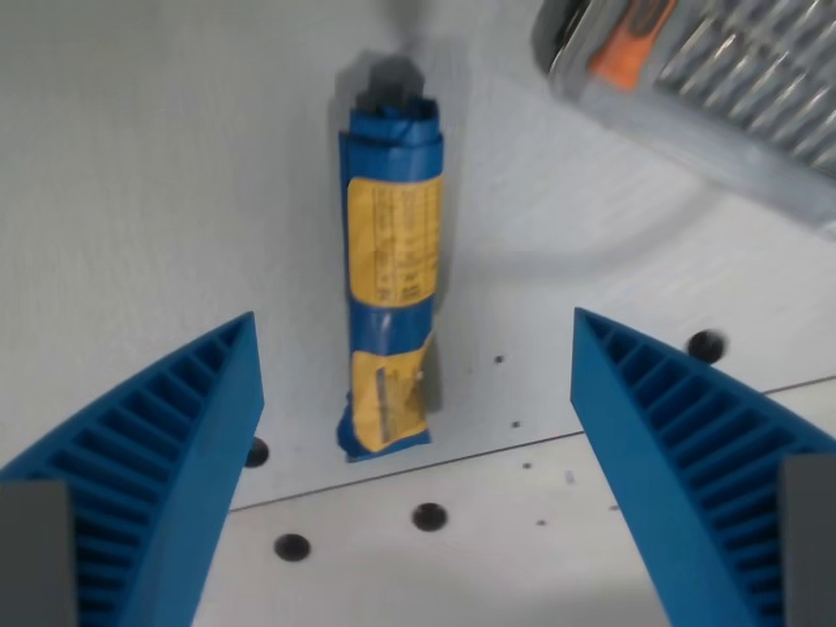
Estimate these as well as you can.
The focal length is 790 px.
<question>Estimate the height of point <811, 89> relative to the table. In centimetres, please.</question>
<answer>1.6cm</answer>
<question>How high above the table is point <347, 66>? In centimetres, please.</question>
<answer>0.0cm</answer>
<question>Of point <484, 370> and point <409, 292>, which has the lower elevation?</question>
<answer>Point <484, 370></answer>
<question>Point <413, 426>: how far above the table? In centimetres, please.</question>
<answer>2.5cm</answer>
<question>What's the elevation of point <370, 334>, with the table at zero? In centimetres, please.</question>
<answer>3.0cm</answer>
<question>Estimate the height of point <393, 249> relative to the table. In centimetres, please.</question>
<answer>3.2cm</answer>
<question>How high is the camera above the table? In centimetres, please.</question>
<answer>29.8cm</answer>
